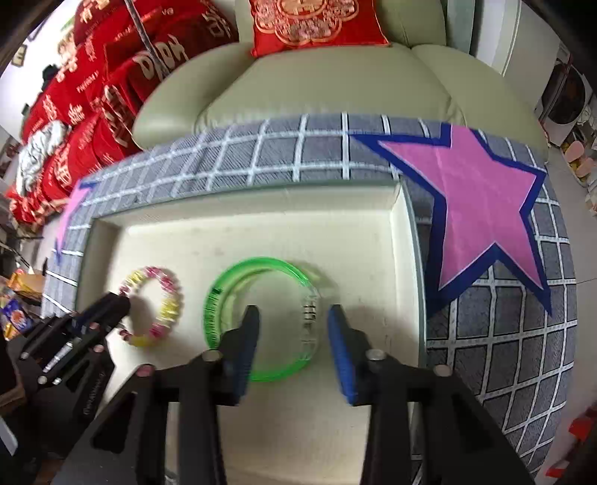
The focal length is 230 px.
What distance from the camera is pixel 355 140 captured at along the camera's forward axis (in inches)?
6.92

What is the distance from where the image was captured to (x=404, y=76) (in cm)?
31.9

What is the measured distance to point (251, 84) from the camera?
41.4cm

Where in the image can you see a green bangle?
(224, 295)

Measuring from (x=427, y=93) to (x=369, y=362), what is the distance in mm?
453

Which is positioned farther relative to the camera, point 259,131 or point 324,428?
point 259,131

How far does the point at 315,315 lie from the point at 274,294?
3.2cm

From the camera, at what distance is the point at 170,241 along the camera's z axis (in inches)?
6.99

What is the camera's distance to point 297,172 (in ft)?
0.573

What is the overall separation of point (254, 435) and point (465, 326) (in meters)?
0.160

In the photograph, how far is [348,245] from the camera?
14.8 centimetres

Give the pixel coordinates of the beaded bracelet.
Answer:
(168, 302)

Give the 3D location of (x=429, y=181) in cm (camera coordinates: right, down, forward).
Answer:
(10.9, -5.9, 15.2)

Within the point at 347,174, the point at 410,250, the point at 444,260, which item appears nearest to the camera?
the point at 410,250

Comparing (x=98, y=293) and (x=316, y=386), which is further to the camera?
(x=98, y=293)

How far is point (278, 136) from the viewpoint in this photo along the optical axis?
0.193 m

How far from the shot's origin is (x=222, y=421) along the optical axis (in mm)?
124

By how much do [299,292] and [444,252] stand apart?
0.345 feet

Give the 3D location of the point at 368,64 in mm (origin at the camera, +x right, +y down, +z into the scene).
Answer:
(167, -421, 355)
